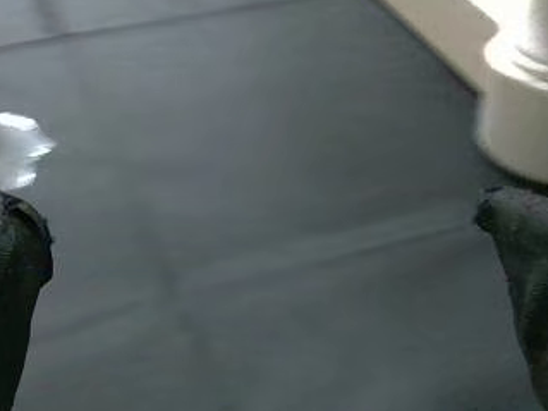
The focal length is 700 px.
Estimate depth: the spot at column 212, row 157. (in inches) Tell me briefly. Estimated at 10.1 inches.
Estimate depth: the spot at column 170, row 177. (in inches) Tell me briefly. Estimated at 9.7 inches.
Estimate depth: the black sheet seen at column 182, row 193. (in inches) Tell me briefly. Estimated at 9.4 inches.
